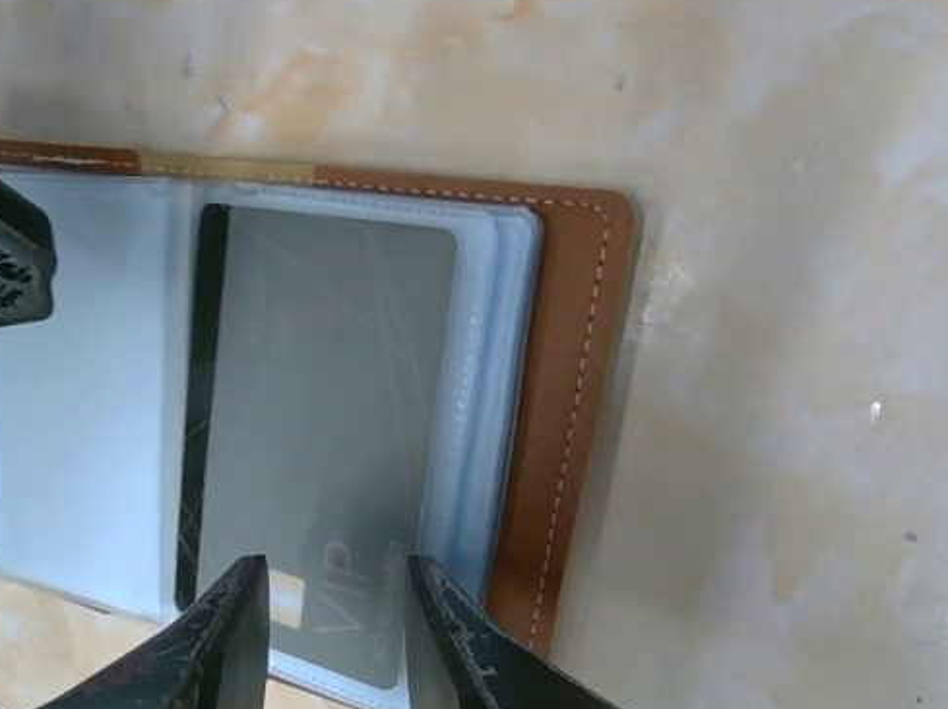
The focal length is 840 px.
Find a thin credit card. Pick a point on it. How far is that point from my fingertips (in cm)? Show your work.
Where the fingertips would meet: at (337, 573), depth ≈ 14.9 cm
Thin credit card: at (320, 291), depth ≈ 15.1 cm
Ahead = object depth − fingertip depth = 15.1 − 14.9 = 0.2 cm
Right of the fingertips ≈ -0.3 cm
Down from the fingertips ≈ -5.0 cm
Distance = √(ahead² + right² + down²) = √(0.2² + (-0.3)² + (-5.0)²) = 5.0 cm
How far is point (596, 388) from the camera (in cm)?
14.0
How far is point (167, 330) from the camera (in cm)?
16.9
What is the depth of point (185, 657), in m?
0.095
